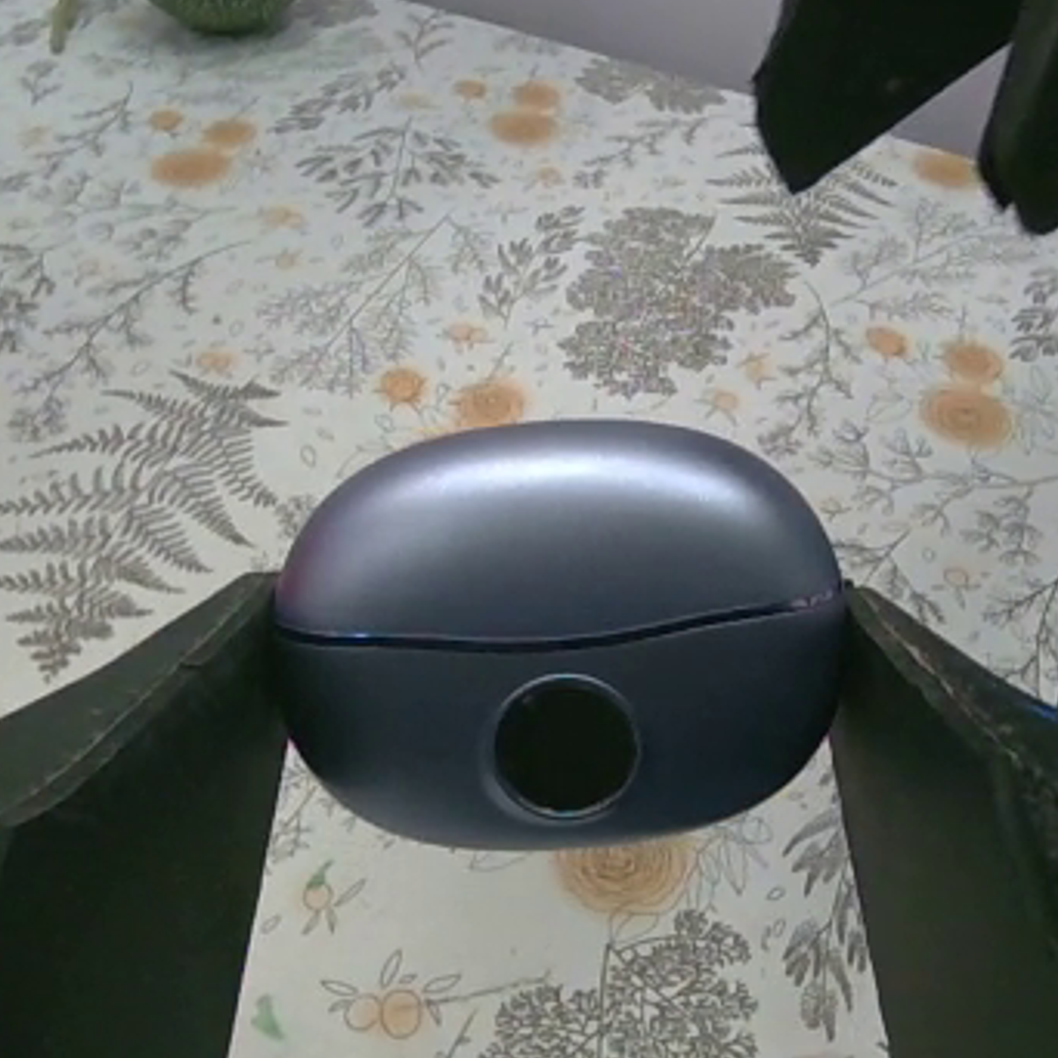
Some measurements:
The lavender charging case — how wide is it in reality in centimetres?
The lavender charging case is approximately 6.0 cm in width.
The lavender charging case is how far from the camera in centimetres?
The lavender charging case has a depth from the camera of 12.3 cm.
